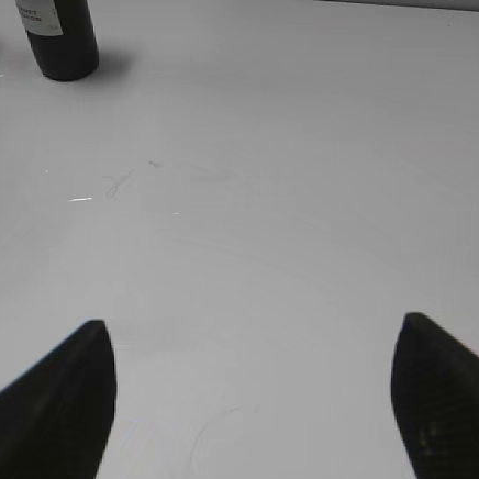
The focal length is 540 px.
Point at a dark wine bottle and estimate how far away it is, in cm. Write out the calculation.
Position in the image: (58, 24)
Endpoints: (29, 43), (93, 29)
Size in pixels = sqrt((93 - 29)^2 + (43 - 29)^2) = 66 px
Actual size ≈ 5.8 cm
Distance = focal length * actual size / size in pixels = 540 * 5.8 / 66 = 47.5 cm
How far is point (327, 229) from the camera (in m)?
0.410
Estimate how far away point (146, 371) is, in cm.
33.4
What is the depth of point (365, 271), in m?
0.385
